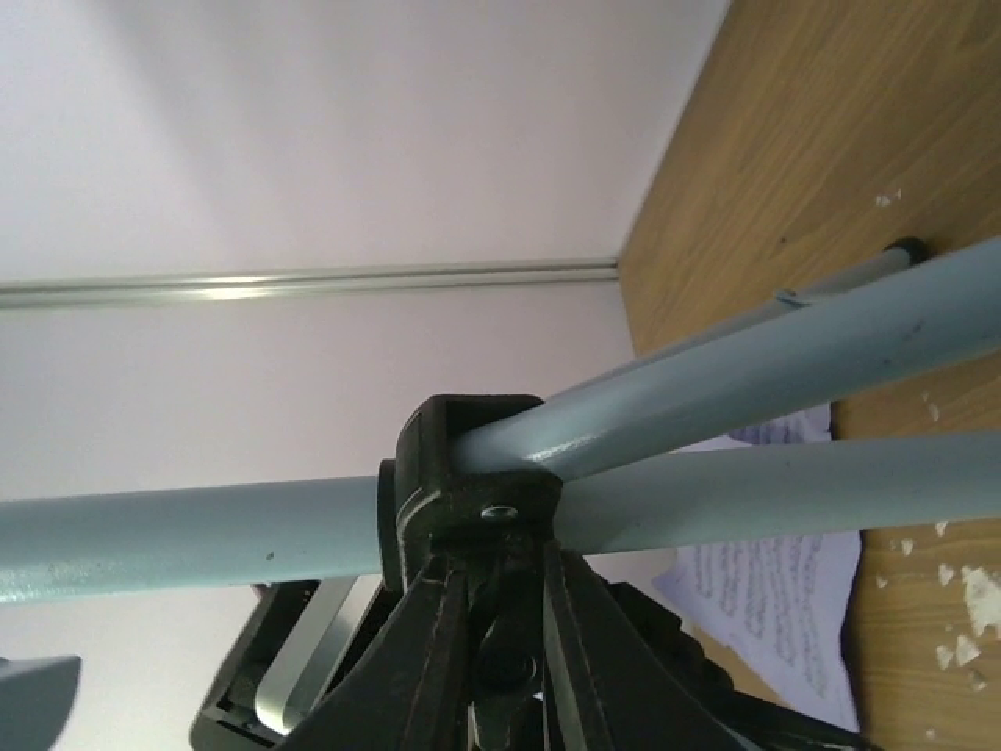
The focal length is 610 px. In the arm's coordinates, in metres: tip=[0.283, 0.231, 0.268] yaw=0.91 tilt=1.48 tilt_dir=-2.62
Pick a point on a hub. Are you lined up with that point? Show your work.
Hub: at (470, 470)
Going straight down, the gripper lands at: (506, 588)
Error right in the picture ≈ -0.001 m
Error up in the picture ≈ 0.019 m
Picture right, in the arm's axes = (cos(yaw), sin(yaw)) = (cos(0.91), sin(0.91)) = (0.614, 0.790)
Picture up, in the arm's axes = (-sin(yaw), cos(yaw)) = (-0.790, 0.614)
Move = error right * picture right + error up * picture up = -0.001 * (0.614, 0.790) + 0.019 * (-0.790, 0.614) = (-0.016, 0.011) m
Target = tip + move = (0.283, 0.231) + (-0.016, 0.011) = (0.267, 0.242) m
Distance to move = sqrt((-0.016)^2 + 0.011^2) = 0.019 m
Lined up (within 0.02 m)? 0.019 < 0.02, so yes
